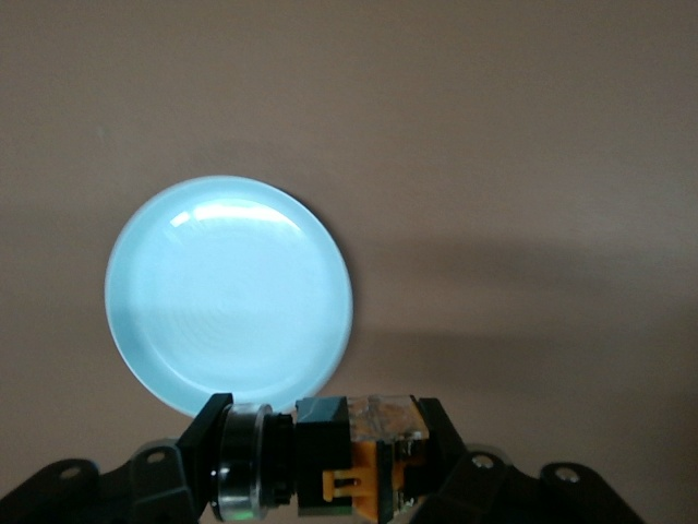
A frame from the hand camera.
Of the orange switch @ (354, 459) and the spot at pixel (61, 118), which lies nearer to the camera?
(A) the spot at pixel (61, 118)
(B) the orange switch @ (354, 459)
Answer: (B)
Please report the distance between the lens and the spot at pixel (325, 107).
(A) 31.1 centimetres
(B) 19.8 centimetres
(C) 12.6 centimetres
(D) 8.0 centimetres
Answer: (A)
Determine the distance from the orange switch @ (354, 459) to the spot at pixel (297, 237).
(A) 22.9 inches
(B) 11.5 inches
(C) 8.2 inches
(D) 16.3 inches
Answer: (C)
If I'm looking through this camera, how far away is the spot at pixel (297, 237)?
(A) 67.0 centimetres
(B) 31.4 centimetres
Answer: (B)
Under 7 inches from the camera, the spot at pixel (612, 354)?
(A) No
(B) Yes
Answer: (A)
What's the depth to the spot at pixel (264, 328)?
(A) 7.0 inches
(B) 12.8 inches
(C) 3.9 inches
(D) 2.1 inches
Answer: (B)
